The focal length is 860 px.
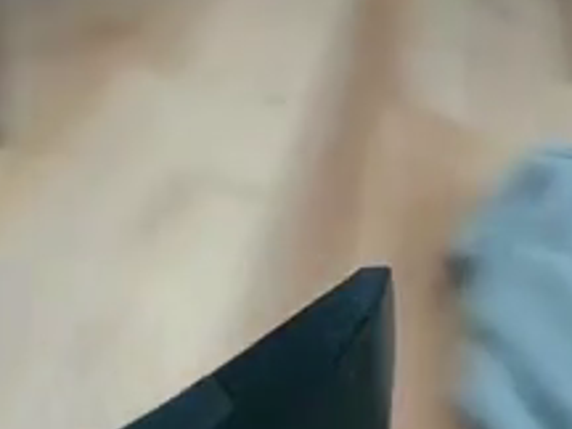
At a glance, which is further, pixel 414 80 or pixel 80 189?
pixel 414 80

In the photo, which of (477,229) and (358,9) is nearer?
(477,229)

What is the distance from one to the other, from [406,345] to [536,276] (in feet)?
0.188

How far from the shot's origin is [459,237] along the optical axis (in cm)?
34.2

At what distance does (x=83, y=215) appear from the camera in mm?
347

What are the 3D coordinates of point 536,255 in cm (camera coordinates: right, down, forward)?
(9.9, 1.7, 33.2)

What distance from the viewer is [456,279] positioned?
1.156 feet

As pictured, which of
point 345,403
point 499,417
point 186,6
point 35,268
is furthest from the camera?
point 186,6

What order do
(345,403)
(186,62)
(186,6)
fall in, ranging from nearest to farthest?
(345,403), (186,62), (186,6)

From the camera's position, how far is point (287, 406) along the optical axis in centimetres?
7.1

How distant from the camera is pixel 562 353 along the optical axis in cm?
30.3

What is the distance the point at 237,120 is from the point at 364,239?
3.73 inches

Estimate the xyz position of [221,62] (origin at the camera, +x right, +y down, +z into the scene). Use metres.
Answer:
(-0.032, -0.079, 0.458)

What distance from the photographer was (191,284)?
32.7 cm

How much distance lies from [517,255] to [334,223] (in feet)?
0.262

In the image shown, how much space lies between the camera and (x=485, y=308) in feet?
1.025

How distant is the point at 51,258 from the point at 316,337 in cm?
25.6

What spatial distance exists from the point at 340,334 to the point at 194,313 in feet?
0.773

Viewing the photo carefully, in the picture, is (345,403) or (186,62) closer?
(345,403)

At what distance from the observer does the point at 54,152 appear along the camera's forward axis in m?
0.373

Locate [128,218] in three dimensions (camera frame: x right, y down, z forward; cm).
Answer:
(-5.8, 0.1, 35.0)

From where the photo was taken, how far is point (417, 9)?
563mm

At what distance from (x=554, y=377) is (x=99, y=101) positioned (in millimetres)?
236
